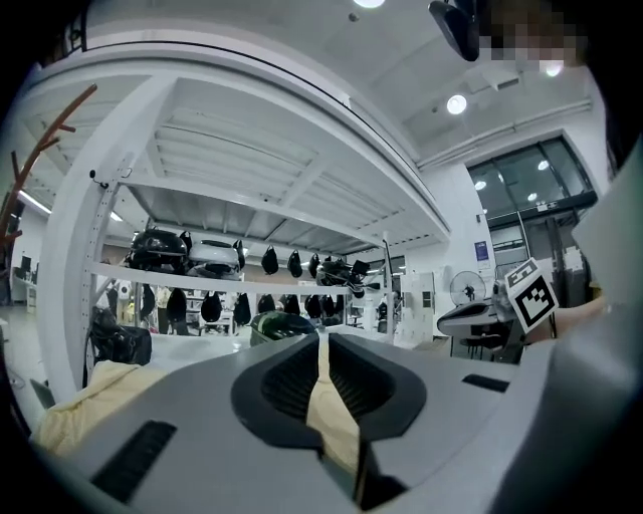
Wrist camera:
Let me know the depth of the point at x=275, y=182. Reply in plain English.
The point at x=275, y=182 has a depth from the camera of 205 centimeters.
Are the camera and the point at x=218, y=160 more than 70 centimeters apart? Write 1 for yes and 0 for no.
1
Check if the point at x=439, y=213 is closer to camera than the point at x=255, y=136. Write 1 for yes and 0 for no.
0
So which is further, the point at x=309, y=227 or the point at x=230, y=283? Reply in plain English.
Ranking the point at x=309, y=227 and the point at x=230, y=283 by depth, the farther comes out as the point at x=309, y=227.
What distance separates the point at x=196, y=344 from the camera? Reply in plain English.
From the look of it, the point at x=196, y=344 is 74 centimeters from the camera.
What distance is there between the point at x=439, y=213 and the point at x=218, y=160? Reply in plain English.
The real-world distance between the point at x=439, y=213 and the point at x=218, y=160 is approximately 397 centimeters.
